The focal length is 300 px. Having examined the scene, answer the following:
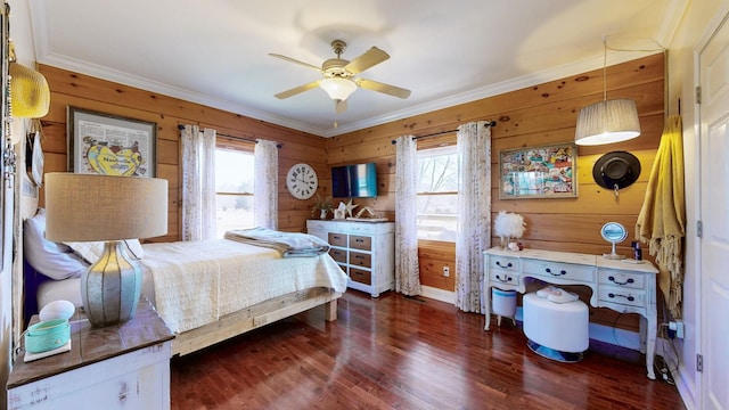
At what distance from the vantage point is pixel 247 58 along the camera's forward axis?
8.59 ft

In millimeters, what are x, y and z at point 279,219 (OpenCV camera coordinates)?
(-1234, 207, 4320)

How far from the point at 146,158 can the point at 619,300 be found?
4417 millimetres

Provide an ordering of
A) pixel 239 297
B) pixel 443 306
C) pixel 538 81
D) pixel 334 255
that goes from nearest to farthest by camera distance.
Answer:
1. pixel 239 297
2. pixel 538 81
3. pixel 443 306
4. pixel 334 255

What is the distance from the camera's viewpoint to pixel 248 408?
175cm

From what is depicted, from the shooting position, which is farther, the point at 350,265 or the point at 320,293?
the point at 350,265

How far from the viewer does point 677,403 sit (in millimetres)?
1785

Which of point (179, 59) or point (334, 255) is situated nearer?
point (179, 59)

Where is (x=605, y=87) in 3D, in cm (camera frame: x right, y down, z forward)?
(211, -103, 261)

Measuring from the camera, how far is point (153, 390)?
42.6 inches

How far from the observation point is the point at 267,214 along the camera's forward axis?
13.3ft

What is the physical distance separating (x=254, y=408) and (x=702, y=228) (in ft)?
8.84

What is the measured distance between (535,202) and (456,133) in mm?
1167

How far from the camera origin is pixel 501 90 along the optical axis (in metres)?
3.15

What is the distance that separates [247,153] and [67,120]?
5.71 ft

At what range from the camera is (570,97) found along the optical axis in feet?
9.11

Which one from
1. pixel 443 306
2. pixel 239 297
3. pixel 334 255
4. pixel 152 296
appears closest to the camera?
pixel 152 296

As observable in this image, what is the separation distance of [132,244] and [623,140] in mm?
3901

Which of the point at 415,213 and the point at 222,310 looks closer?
the point at 222,310

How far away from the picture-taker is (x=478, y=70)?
282 centimetres

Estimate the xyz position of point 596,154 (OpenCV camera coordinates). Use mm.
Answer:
(2050, -448, 2627)

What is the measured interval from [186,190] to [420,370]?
300cm

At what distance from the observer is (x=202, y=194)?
344 cm
